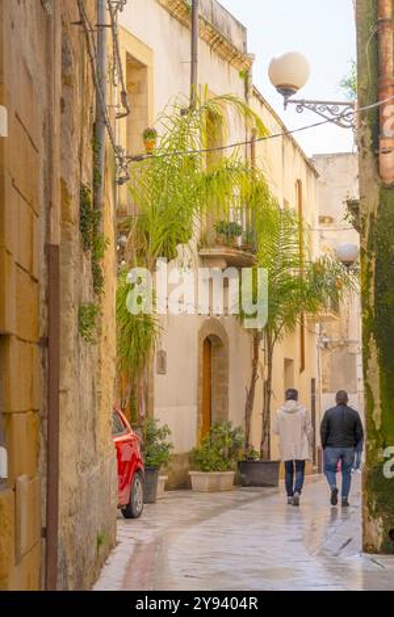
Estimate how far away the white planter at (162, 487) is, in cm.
2003.9
